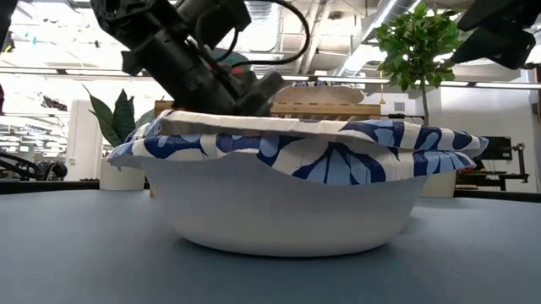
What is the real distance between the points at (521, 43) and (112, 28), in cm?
43.6
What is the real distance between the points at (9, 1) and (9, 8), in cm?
0.9
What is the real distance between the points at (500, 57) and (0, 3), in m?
0.66
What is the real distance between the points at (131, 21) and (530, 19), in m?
0.42
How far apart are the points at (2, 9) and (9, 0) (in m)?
0.02
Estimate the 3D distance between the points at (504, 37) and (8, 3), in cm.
62.1
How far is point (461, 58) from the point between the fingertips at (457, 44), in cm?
2.3
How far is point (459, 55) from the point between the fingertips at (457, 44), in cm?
2.3
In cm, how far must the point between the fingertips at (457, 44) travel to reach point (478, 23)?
2.6
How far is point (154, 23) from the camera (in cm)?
33.0
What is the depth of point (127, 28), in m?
0.31
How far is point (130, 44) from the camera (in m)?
0.34
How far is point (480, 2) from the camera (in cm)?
24.6
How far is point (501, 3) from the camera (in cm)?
23.6
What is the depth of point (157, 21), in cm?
33.5
